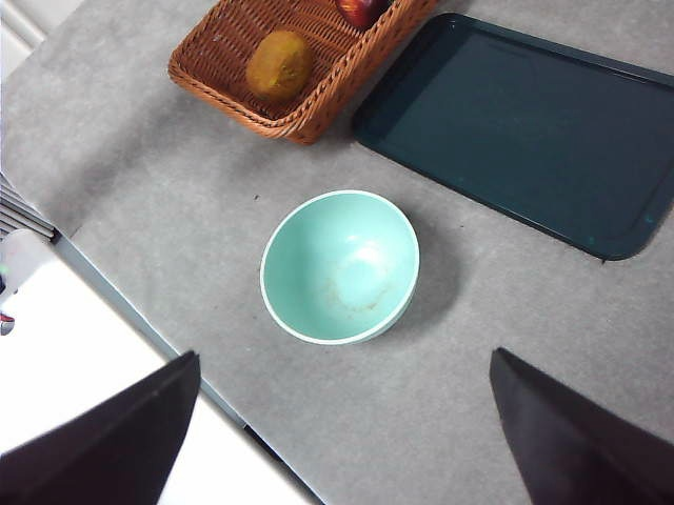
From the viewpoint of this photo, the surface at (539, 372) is 105 mm away.
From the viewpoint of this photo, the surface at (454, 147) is 410 mm away.
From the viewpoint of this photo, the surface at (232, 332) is 405 mm away.
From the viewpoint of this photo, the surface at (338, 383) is 361 mm away.
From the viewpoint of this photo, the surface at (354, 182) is 432 mm away.
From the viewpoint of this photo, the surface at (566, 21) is 432 mm away.
